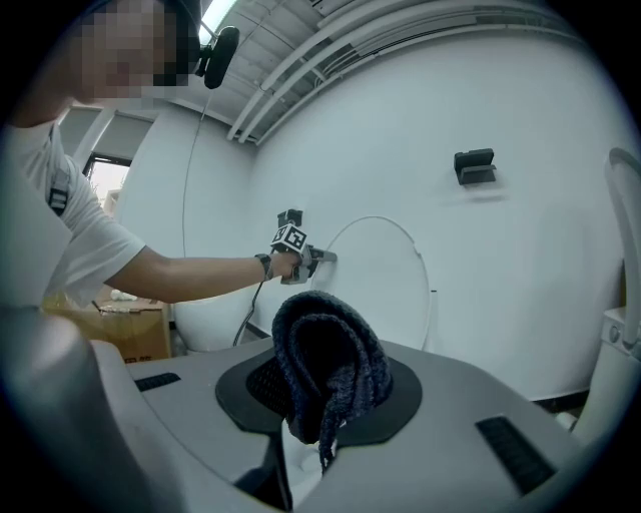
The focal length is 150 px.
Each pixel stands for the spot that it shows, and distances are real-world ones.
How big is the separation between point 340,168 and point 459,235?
0.770 metres

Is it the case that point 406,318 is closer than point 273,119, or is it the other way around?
point 406,318

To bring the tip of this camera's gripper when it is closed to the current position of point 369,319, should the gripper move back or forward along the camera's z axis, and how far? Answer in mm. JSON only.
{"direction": "forward", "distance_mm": 290}

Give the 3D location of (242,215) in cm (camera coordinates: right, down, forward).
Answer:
(-102.8, -54.2, 182.3)

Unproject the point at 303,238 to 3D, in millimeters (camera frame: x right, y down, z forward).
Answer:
(-48, -50, 412)

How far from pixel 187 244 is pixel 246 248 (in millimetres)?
678

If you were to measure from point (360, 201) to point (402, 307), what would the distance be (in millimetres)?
610

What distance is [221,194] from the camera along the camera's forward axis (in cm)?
162.5

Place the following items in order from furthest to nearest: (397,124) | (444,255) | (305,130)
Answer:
(305,130)
(397,124)
(444,255)

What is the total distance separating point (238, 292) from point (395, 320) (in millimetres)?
1174

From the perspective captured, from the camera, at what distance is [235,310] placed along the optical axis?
109.9cm

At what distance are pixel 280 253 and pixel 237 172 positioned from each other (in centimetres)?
207.8

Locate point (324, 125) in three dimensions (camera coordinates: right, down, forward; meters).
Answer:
(0.023, -1.112, 1.043)

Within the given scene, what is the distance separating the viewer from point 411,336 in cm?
30.6

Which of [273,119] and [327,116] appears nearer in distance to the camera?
[327,116]

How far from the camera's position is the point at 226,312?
104.5cm

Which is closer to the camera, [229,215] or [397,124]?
[397,124]

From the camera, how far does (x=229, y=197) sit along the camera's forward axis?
1703 millimetres

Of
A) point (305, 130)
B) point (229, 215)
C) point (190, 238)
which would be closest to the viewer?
point (305, 130)

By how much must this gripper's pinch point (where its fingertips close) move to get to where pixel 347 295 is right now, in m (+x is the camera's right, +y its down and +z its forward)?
(0.086, 0.064, 0.350)

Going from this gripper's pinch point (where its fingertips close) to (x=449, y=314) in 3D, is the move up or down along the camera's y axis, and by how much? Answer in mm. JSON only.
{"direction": "down", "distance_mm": 167}

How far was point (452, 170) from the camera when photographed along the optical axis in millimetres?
483

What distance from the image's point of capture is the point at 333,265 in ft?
1.663

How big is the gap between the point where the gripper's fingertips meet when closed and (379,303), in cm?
33.3

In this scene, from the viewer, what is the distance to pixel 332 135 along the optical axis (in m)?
0.971

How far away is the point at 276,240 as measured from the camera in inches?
15.79

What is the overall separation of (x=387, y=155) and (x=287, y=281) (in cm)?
80.7
